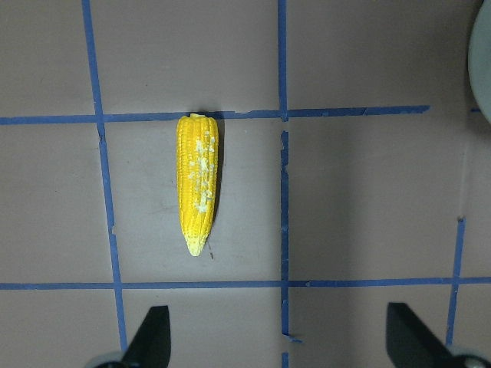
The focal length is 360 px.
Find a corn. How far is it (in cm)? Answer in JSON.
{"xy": [197, 192], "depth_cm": 43.8}
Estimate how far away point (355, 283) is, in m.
0.51
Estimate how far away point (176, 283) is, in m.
0.52
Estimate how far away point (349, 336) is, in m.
0.53
